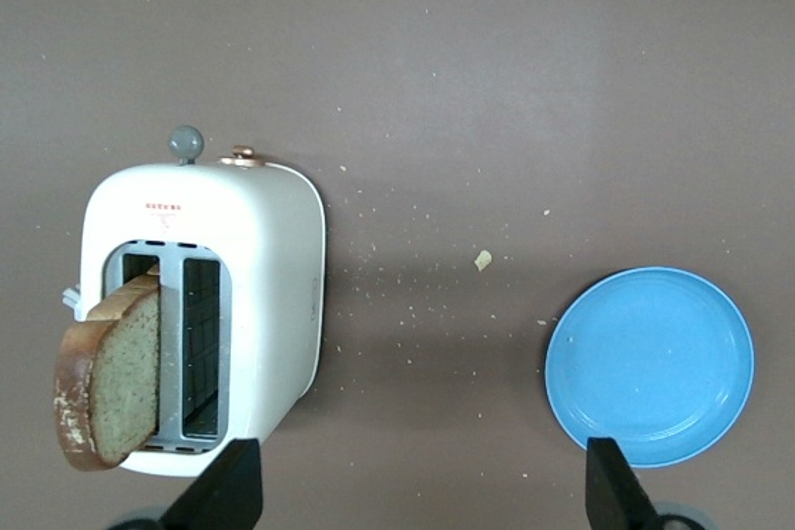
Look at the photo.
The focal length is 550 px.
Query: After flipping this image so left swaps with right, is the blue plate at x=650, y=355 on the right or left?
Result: Left
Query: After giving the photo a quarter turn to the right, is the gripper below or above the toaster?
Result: Below
